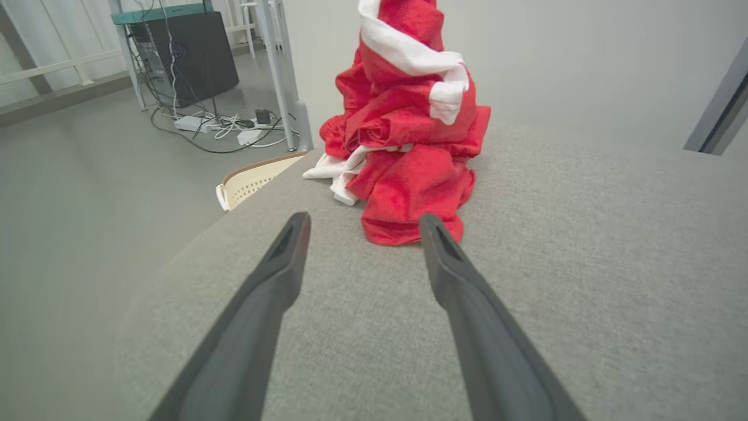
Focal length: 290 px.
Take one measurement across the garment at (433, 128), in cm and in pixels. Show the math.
True size ≈ 13.1 cm
Opposite edges: (343, 107), (483, 140)
Apparent size = √((483 - 343)² + (140 - 107)²) = 144 px
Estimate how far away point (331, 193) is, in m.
0.29
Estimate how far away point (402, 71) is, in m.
0.20
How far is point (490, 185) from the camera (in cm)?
27.8
